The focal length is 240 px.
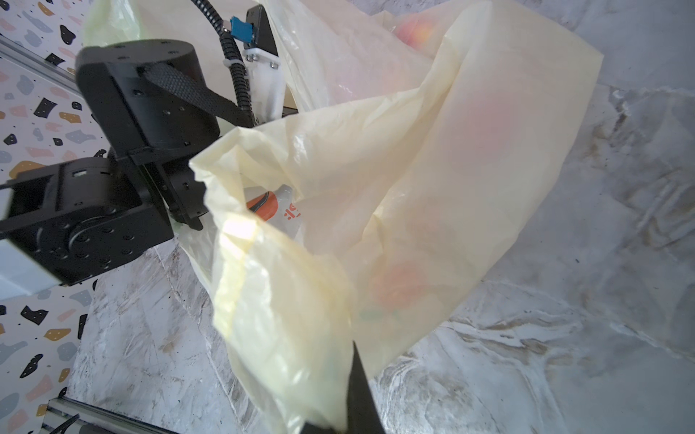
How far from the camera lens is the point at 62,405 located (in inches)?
20.00

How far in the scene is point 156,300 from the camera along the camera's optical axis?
17.82 inches

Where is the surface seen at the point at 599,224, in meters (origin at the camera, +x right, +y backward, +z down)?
(0.198, -0.187, 0.006)

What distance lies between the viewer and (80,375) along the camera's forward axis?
51.6cm

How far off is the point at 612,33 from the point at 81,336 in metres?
1.074

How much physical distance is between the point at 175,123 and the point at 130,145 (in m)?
0.030

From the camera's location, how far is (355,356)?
0.070 metres

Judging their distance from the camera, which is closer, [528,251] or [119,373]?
[528,251]

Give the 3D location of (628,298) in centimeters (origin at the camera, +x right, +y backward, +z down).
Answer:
(20.0, -16.9, 5.4)

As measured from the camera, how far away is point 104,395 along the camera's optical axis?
0.451 metres

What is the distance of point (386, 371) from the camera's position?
0.228 m

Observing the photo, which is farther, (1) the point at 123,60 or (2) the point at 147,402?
(2) the point at 147,402

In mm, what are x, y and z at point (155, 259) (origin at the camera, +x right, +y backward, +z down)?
(-379, -494, 83)

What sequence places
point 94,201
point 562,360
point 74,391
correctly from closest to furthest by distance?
point 94,201
point 562,360
point 74,391

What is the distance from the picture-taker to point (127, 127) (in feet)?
0.467

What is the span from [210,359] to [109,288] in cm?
41.1

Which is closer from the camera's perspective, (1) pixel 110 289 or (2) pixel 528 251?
(2) pixel 528 251

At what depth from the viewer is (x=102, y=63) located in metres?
0.123

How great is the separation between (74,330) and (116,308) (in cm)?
21.7

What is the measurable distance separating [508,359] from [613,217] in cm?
12.8

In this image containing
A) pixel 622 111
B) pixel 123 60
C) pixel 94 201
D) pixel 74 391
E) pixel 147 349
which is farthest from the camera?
pixel 74 391

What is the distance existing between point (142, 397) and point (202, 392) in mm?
153

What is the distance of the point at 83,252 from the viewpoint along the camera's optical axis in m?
0.165
